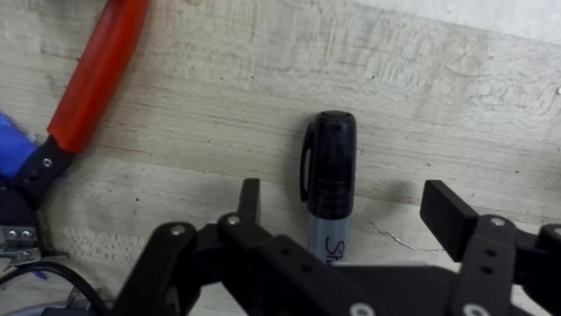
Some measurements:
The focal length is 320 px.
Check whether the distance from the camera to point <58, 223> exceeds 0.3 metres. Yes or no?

No.

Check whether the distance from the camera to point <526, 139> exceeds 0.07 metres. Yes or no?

Yes.

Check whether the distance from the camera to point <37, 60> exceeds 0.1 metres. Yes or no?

Yes.

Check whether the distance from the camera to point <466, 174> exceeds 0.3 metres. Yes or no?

No.

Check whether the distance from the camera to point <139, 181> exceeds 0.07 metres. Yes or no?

Yes.

